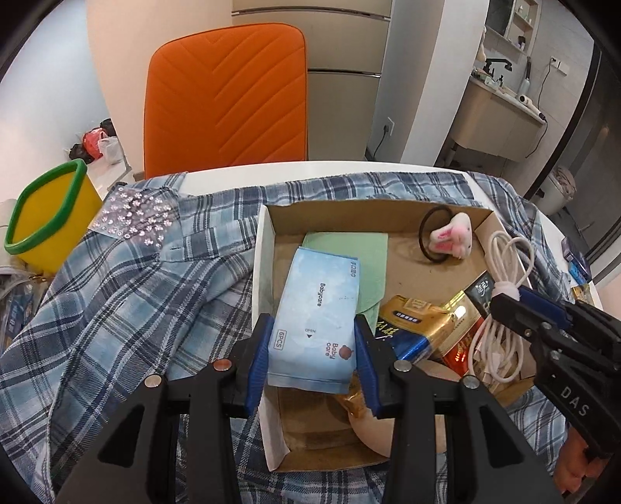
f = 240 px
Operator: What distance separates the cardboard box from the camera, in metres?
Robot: 0.129
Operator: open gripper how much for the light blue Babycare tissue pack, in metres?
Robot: 0.038
